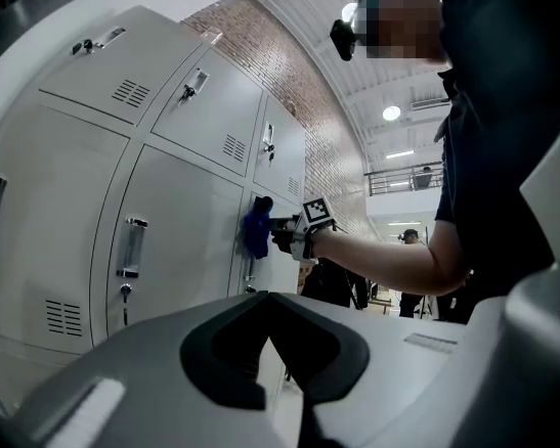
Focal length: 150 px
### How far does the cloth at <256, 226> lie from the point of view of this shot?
40.5 cm.

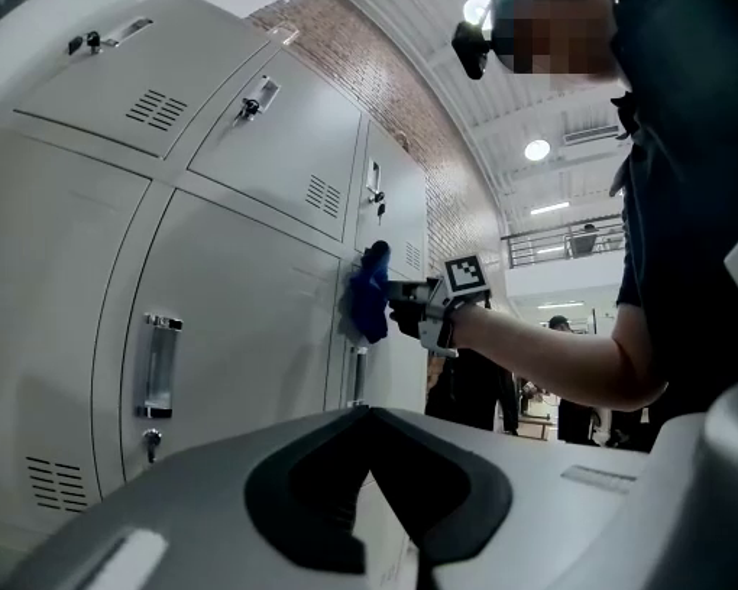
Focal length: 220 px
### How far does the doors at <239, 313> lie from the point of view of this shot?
24.0 cm.

